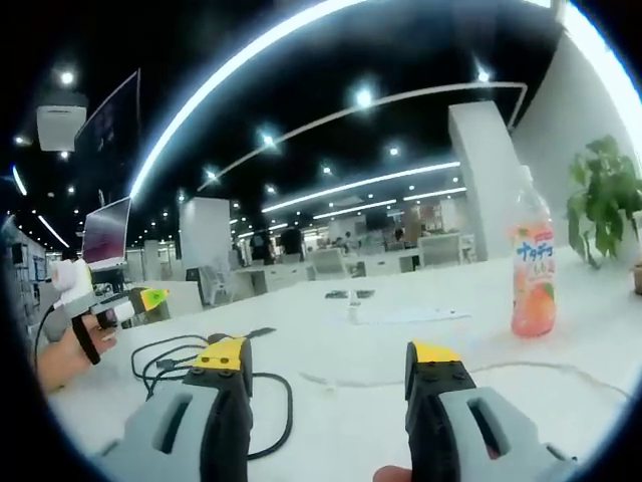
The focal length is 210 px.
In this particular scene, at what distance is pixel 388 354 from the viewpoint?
23.3 cm

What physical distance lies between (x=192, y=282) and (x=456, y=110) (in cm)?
370.2

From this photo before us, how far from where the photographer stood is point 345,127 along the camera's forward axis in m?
3.037

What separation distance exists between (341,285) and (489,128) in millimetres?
2718

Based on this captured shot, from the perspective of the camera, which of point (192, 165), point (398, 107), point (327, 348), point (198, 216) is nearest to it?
point (327, 348)

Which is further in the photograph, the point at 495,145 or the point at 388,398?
the point at 495,145

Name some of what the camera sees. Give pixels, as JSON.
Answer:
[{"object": "peach drink bottle", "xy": [534, 266]}, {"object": "thin white cable", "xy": [522, 363]}, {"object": "potted plant", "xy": [605, 191]}]

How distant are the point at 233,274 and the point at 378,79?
362.2cm

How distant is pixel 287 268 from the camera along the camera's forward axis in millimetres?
2875

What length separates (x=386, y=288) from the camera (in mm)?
635

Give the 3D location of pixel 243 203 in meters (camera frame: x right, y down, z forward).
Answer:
(-2.283, -0.958, 4.970)

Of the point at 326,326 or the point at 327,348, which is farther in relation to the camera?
the point at 326,326

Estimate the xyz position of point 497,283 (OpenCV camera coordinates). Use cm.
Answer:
(40.0, 10.4, 40.2)

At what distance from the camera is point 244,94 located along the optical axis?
200.2 centimetres

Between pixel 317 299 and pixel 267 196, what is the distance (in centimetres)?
483.0

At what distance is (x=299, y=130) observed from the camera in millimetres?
2647

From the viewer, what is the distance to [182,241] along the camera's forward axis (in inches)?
150.51

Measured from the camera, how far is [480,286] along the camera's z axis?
420 mm
